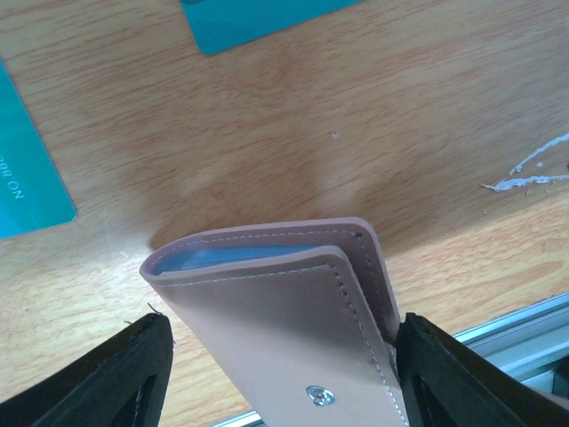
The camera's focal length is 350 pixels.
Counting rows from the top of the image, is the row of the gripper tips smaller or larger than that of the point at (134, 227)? larger
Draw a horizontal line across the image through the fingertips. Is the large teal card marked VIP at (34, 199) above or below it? above
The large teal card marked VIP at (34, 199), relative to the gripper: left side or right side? left
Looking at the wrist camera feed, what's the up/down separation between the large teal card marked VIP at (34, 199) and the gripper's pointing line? up 2.9 centimeters
